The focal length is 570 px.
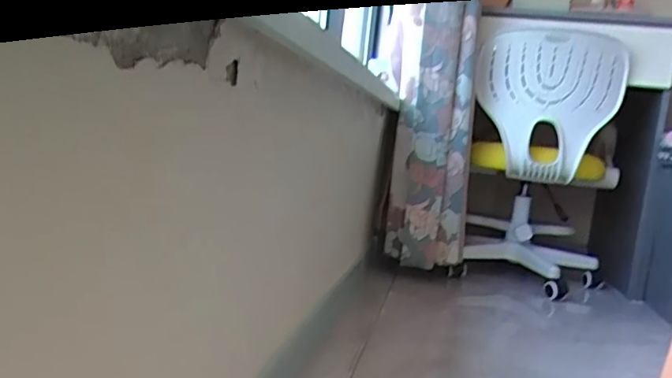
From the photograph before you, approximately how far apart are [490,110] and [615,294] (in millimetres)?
660

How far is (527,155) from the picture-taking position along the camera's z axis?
1569mm

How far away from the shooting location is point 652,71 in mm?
1635

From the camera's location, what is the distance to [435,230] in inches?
64.33

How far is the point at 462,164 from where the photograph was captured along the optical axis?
1.64 m

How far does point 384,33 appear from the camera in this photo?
235.2 centimetres

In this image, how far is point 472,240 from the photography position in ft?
5.88

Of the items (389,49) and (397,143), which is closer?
(397,143)

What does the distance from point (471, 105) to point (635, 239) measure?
629 millimetres

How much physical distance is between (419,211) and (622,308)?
2.045 ft

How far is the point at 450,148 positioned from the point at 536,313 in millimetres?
511

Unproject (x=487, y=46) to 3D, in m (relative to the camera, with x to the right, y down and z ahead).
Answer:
(0.437, -0.414, 1.646)

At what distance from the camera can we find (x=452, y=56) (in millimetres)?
1621

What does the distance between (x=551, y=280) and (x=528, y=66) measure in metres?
0.61

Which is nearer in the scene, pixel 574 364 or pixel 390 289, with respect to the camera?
pixel 574 364

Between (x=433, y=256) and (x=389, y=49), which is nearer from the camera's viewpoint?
(x=433, y=256)

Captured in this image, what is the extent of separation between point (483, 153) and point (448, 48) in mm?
370

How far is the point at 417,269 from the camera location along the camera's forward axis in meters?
1.62

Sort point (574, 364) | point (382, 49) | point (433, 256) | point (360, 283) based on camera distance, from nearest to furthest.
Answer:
1. point (574, 364)
2. point (360, 283)
3. point (433, 256)
4. point (382, 49)

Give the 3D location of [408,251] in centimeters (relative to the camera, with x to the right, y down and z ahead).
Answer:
(20.7, 17.8, 161.2)

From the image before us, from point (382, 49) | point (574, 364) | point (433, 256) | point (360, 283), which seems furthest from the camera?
point (382, 49)

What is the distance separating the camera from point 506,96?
5.357ft

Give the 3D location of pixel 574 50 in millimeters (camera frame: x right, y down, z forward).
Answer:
(663, -387, 1579)
